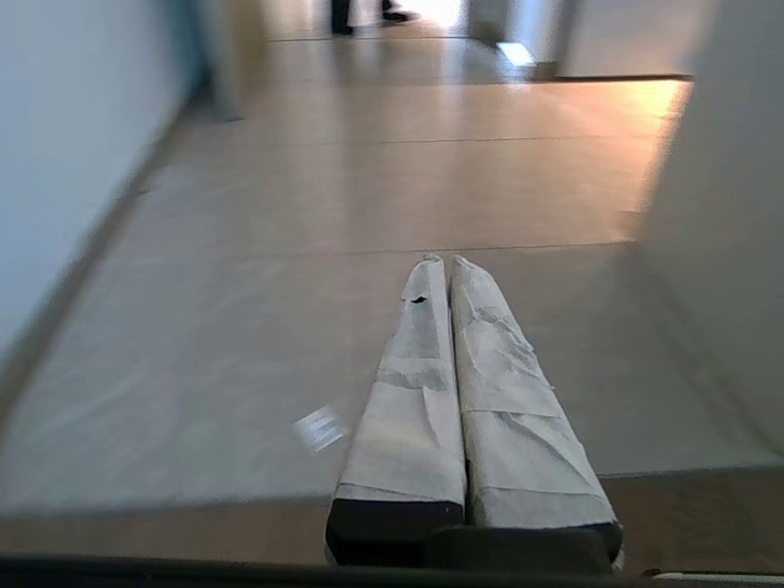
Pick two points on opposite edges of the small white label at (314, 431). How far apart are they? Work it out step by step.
Real size ≈ 6.7 cm
Edge pixels: (302, 439), (337, 418)
Size in pixels = √((337 - 302)² + (439 - 418)²) = 41 px
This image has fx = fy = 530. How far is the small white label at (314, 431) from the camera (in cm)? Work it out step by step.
Distance = focal length · real size / size in pixels = 530 · 6.7 / 41 = 86.6 cm
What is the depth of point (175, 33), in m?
1.785
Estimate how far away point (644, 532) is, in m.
0.761
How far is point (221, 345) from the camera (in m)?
1.032
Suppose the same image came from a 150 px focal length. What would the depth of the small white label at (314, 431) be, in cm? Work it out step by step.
Distance = focal length · real size / size in pixels = 150 · 6.7 / 41 = 24.5 cm
